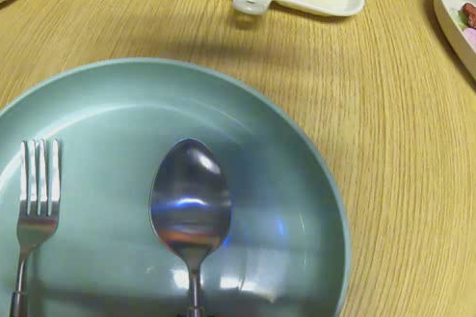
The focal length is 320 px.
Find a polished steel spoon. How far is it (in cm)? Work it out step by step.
Position in the image: (192, 203)
Edges: (160, 238), (224, 238)
Apparent size = 224 − 160 = 64 px
Real size ≈ 3.0 cm
Depth = focal length × real size ÷ apparent size = 320 × 3.0 ÷ 64 = 15.0 cm
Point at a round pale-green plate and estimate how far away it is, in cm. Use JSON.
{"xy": [127, 105], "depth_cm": 16.2}
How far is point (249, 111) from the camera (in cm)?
14.9
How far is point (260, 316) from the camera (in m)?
0.148
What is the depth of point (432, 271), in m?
0.159
